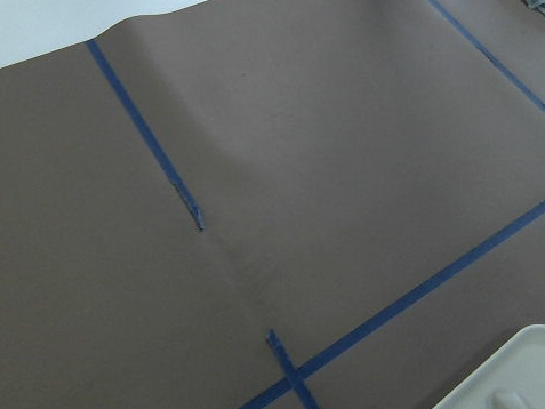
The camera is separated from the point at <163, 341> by 37 cm.
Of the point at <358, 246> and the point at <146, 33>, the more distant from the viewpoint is the point at <146, 33>.
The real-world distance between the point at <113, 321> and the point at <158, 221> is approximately 8 cm.
